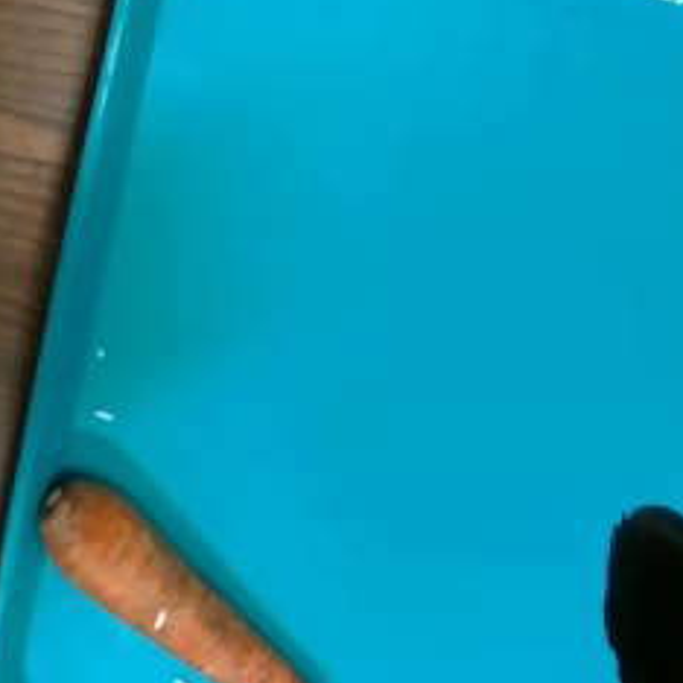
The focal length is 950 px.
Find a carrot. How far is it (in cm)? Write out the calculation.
Pixel: (121, 564)
Opposite edges: (159, 645), (212, 591)
Span in the image = √((212 − 159)² + (645 − 591)²) = 76 px
Real span ≈ 2.1 cm
Distance from the camera = focal length × real span / span in the image = 950 × 2.1 / 76 = 26.2 cm
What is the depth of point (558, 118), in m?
0.294
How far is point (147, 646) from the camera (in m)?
0.297
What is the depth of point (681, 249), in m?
0.308
